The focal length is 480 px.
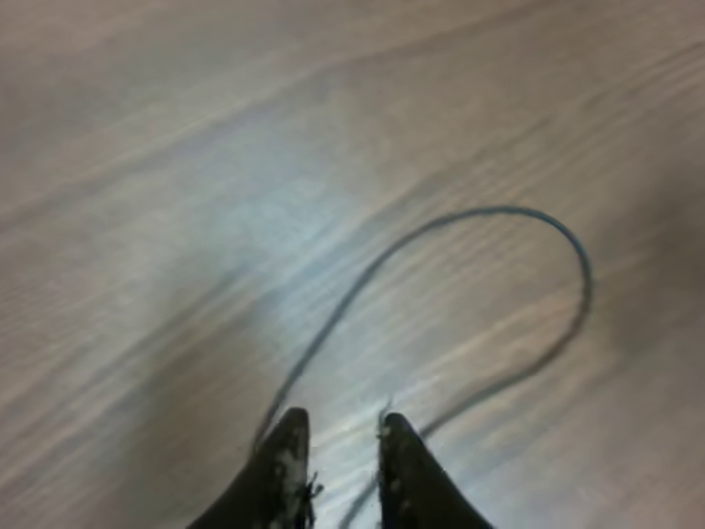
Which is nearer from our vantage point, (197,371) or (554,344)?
(197,371)

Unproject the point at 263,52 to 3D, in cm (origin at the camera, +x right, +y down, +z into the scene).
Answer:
(-6.2, -14.8, 33.3)

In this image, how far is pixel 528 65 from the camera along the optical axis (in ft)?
1.23

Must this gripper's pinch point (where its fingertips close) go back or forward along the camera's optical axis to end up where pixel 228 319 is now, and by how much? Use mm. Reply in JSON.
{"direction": "forward", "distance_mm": 216}

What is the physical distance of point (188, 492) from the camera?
0.30 metres

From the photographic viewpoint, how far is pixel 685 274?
38.8cm

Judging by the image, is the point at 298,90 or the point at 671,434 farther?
the point at 671,434

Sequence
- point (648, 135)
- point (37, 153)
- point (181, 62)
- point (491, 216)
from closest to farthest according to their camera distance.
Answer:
1. point (37, 153)
2. point (181, 62)
3. point (491, 216)
4. point (648, 135)

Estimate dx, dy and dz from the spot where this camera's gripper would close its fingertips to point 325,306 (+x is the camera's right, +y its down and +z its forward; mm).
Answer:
(-17, -6, 230)

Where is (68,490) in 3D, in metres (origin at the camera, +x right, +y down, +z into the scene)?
(-0.171, 0.135, 0.283)

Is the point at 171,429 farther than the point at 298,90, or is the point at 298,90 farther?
the point at 298,90

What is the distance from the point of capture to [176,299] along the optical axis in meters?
0.31

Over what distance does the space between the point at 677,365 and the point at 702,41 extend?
281 millimetres

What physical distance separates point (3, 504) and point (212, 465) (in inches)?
4.67

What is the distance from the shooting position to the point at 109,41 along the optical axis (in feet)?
1.02

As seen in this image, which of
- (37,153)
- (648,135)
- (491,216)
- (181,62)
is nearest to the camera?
(37,153)

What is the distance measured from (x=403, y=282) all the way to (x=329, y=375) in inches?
3.22

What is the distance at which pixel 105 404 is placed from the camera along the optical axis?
29.1 centimetres

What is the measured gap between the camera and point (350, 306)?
12.93 inches

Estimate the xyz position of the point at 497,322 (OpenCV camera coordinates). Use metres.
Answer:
(0.106, 0.043, 0.350)

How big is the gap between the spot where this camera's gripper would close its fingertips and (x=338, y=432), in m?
0.24

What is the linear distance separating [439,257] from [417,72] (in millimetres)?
139

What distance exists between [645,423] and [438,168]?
0.26 meters

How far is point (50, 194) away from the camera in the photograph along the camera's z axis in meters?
0.30

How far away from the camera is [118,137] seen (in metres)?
0.31

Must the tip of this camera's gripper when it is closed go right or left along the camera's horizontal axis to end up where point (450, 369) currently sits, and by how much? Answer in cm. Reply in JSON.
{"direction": "right", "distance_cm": 7.1}

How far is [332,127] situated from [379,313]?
135mm
